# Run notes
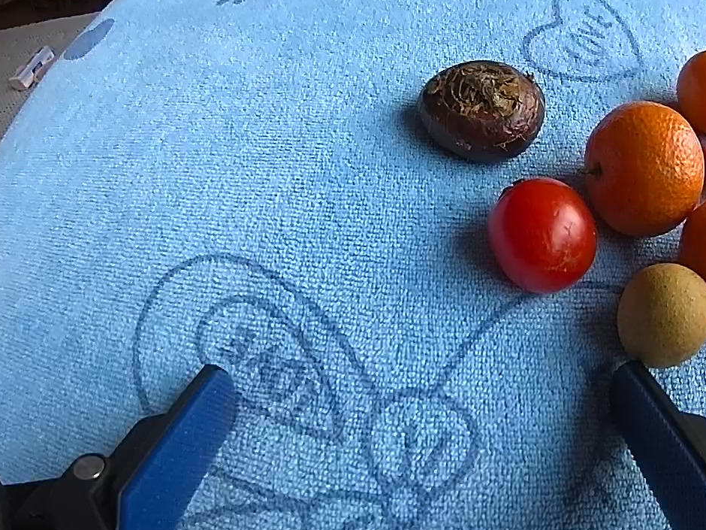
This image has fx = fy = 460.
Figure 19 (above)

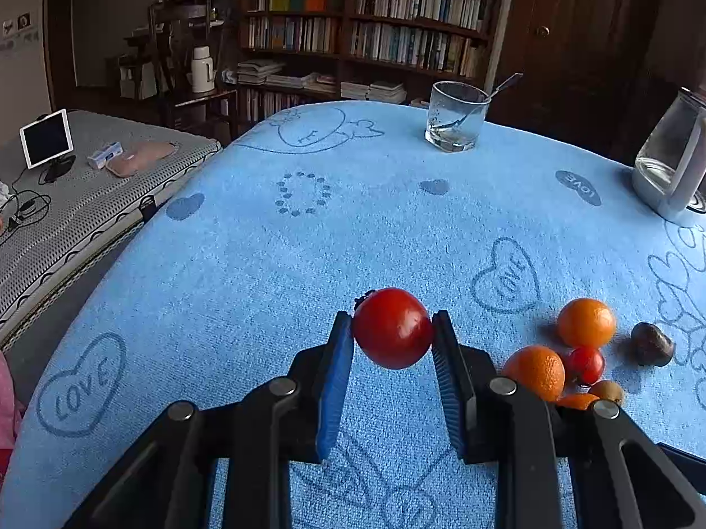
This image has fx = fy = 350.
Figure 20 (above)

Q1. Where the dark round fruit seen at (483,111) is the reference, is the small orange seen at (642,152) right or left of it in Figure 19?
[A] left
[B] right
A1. B

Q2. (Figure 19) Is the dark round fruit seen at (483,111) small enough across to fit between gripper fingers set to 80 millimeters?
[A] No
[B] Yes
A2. B

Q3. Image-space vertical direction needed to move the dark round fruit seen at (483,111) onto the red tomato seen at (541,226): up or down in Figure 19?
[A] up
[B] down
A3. B

